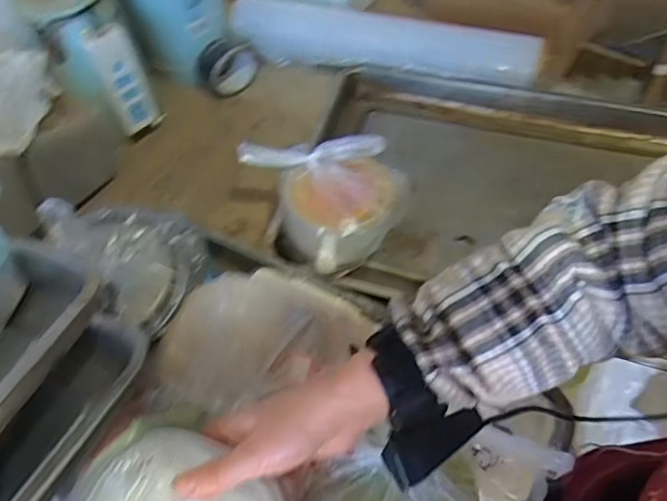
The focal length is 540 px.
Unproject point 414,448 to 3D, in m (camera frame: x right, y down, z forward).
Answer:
(0.052, 0.129, 0.352)

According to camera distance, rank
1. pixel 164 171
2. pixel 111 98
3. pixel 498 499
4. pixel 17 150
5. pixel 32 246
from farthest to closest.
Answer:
pixel 164 171
pixel 111 98
pixel 17 150
pixel 498 499
pixel 32 246

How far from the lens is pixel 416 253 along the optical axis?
72.5 centimetres

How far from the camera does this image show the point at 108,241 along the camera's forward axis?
0.543 metres

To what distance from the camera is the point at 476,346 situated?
1.137 feet

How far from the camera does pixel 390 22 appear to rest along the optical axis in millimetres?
842

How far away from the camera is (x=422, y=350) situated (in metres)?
0.336

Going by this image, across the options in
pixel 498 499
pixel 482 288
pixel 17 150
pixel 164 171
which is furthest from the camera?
pixel 164 171

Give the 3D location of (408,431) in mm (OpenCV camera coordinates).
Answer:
(49, 119, 355)

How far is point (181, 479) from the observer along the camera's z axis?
0.344 metres

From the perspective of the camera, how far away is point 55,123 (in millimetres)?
718

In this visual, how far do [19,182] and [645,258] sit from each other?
2.243ft

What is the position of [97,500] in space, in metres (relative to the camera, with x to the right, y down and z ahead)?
(-0.158, 0.168, 0.365)

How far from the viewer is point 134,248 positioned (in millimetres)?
543

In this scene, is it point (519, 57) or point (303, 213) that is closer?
point (303, 213)

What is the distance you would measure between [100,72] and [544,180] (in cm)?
65.2

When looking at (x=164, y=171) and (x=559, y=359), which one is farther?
(x=164, y=171)

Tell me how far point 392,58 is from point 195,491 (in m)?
0.706

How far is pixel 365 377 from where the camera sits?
1.165 ft

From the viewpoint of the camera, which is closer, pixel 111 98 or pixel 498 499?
pixel 498 499

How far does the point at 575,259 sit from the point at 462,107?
1.800 feet

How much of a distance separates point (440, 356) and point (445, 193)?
471mm

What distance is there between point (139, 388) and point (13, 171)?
344 millimetres
